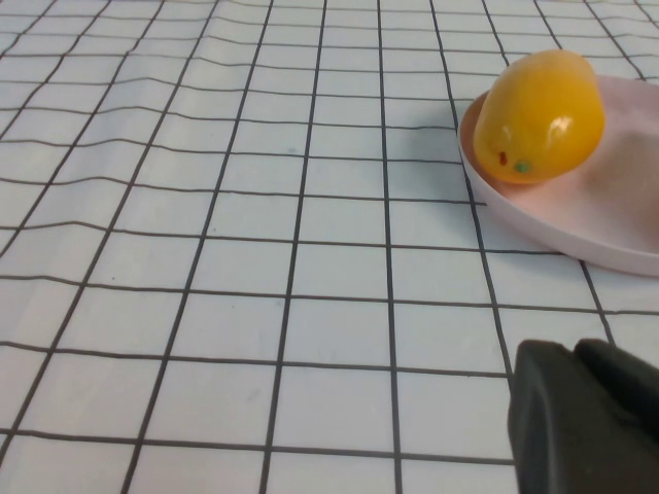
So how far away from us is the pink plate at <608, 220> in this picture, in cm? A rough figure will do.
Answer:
32cm
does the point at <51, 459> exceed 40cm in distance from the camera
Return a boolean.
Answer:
False
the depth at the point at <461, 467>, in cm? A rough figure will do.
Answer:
22cm
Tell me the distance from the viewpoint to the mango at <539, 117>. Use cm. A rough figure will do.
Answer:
30cm
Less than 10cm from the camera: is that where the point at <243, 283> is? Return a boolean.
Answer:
False
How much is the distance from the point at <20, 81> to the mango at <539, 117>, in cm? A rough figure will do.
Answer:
34cm
